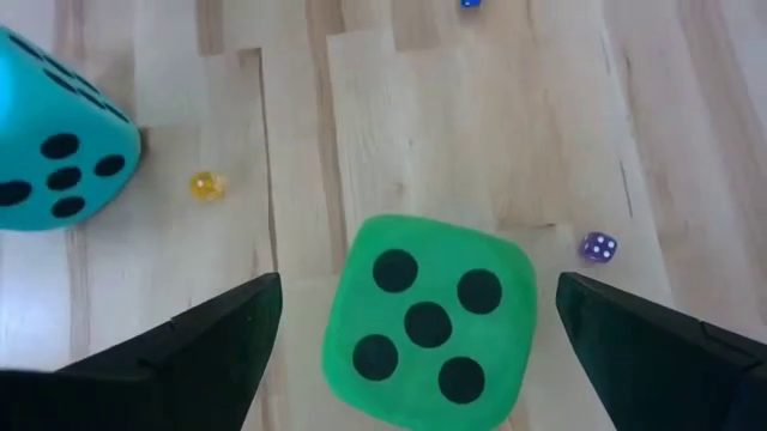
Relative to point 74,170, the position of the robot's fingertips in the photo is lower.
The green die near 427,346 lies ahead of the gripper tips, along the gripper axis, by 2 cm.
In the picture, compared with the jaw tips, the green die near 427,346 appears lower.
